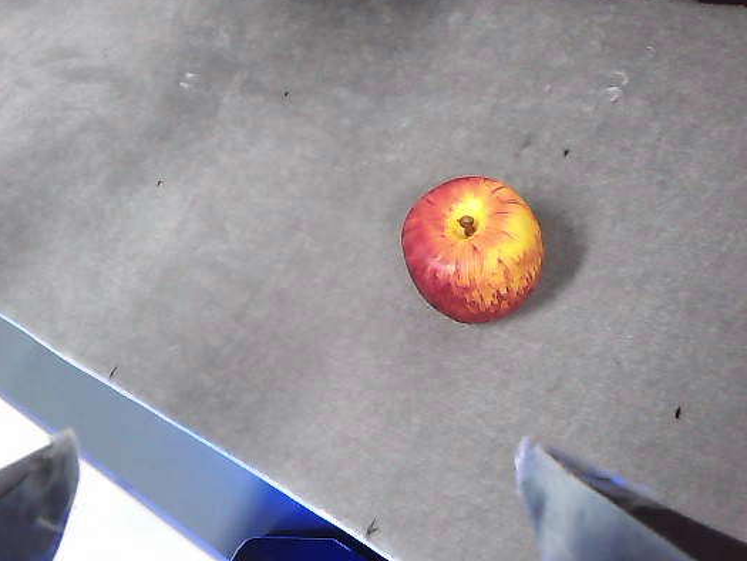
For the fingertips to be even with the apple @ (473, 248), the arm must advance 0.190 meters.
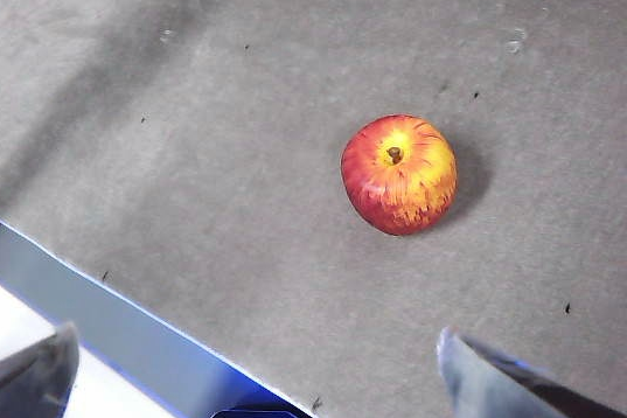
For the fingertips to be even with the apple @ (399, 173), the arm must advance 0.190 meters.
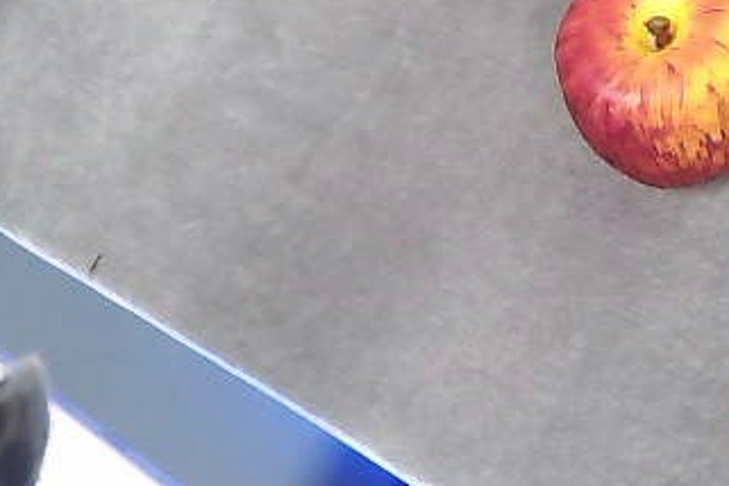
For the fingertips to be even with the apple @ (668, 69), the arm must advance 0.191 meters.
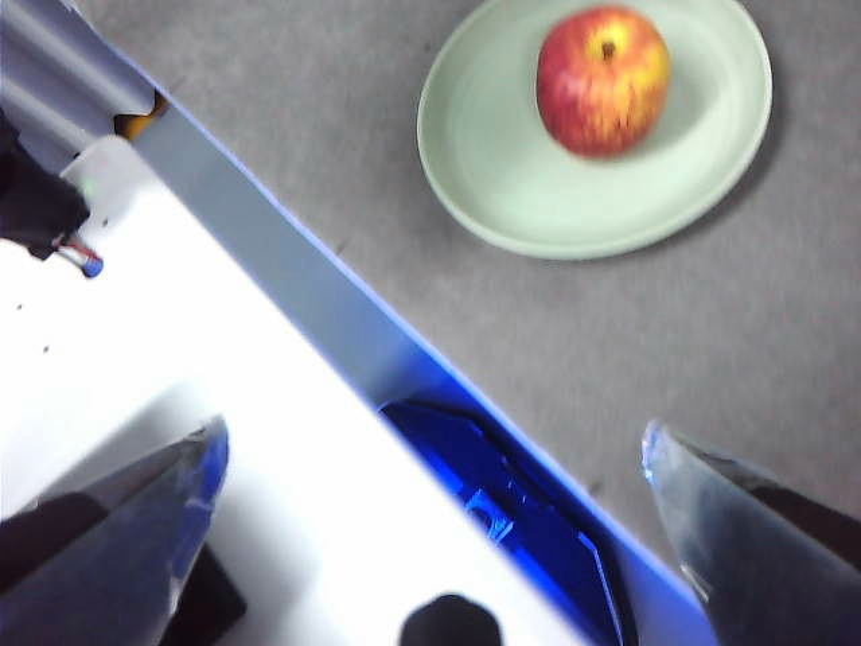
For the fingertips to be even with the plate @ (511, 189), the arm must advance 0.264 meters.
